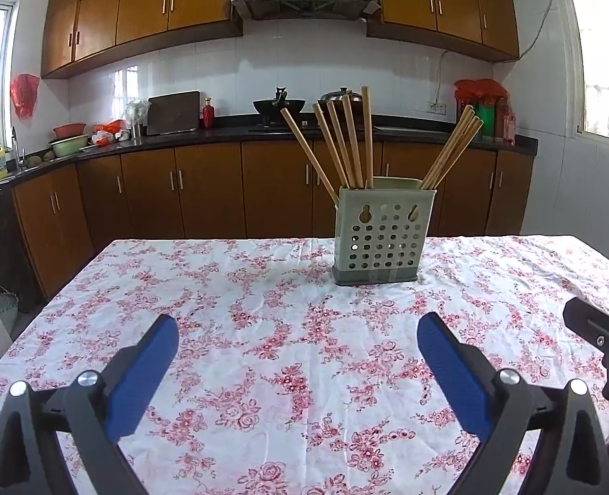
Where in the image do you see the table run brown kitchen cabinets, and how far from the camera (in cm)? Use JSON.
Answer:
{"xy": [205, 189], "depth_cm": 151.2}

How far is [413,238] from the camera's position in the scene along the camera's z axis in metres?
0.389

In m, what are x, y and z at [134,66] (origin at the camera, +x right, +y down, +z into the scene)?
(-1.305, -1.379, 1.627)

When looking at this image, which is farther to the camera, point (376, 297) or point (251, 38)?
point (251, 38)

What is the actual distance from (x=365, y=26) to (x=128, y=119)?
6.085 feet

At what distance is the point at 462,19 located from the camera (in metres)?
1.250

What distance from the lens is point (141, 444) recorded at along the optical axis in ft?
0.571

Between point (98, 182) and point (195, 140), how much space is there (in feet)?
2.397

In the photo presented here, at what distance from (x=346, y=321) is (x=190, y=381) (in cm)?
19.1

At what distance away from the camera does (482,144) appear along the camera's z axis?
1.443 m

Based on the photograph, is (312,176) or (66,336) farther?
(312,176)

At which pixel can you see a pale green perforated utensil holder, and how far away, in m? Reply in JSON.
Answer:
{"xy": [379, 236], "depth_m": 0.386}

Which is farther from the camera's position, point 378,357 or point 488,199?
point 488,199

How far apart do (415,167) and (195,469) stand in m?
1.634

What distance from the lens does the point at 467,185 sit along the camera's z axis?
1.550 metres

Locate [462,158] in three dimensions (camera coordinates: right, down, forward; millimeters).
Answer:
(937, -514, 1478)

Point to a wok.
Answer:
(280, 105)

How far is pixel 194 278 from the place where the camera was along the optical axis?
1.379 ft

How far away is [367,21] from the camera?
1.521m

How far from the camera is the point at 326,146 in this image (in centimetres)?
144.4
